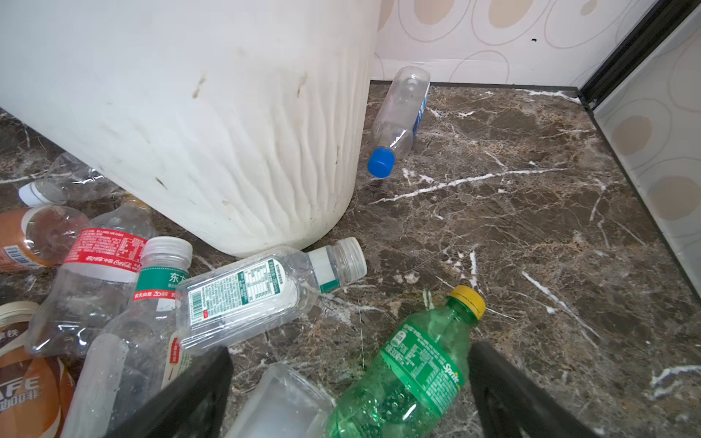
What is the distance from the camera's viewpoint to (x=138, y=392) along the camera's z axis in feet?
0.569

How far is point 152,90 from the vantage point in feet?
0.296

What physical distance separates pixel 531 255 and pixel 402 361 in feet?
0.665

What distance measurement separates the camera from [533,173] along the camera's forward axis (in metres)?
0.334

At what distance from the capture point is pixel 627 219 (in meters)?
0.303

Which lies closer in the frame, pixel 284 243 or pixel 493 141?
pixel 284 243

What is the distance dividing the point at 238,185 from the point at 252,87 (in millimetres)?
64

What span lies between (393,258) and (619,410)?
0.756ft

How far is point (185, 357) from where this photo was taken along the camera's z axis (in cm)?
21.0

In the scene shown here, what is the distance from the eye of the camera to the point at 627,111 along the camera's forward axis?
0.402 meters

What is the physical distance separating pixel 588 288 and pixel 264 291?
0.334 metres

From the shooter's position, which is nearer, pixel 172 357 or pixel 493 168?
pixel 172 357

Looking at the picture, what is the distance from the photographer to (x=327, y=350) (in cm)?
23.6

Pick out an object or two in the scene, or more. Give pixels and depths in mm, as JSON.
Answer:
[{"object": "green bottle", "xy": [413, 364], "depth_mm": 181}]

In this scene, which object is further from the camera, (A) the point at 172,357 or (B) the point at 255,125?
(A) the point at 172,357

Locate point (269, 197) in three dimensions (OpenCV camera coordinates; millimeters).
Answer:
(-57, -12, 172)

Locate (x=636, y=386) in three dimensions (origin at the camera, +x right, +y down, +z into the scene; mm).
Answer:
(263, 146, 224)

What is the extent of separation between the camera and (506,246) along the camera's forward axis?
285mm
